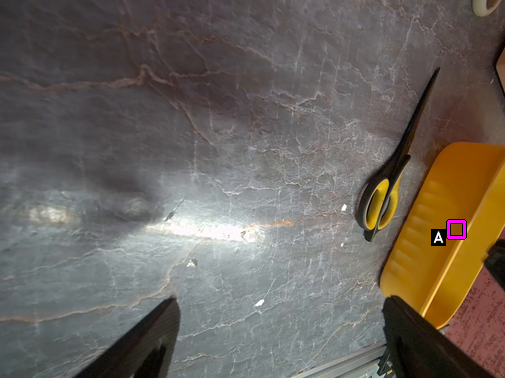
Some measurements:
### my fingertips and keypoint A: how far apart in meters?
0.233 metres.

